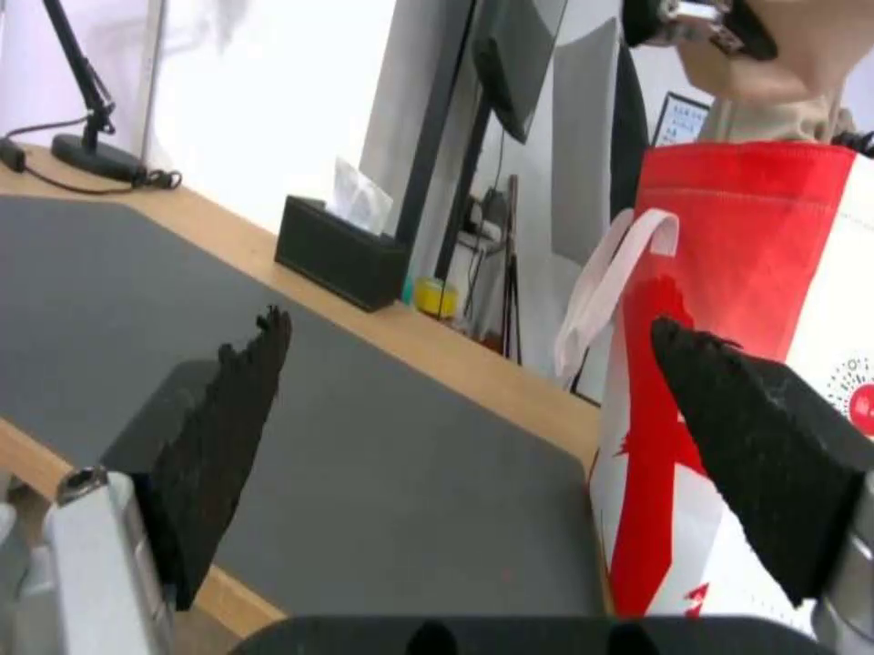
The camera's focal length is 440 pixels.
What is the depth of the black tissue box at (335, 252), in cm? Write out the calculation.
Actual size ≈ 23.9 cm
Opposite edges: (280, 226), (402, 285)
Size in pixels = √((402 − 280)² + (285 − 226)²) = 136 px
Depth = focal length × actual size ÷ size in pixels = 440 × 23.9 ÷ 136 = 77.3 cm
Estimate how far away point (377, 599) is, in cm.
30.4
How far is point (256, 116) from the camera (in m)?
0.97
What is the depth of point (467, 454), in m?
0.50
